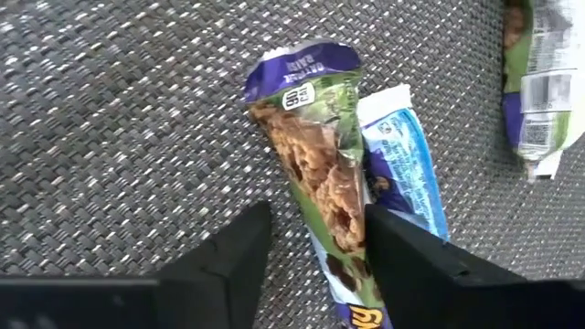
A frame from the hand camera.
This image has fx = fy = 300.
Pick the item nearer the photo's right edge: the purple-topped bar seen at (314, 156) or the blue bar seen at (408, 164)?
the blue bar
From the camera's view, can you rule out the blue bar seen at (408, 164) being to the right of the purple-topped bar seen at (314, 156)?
no
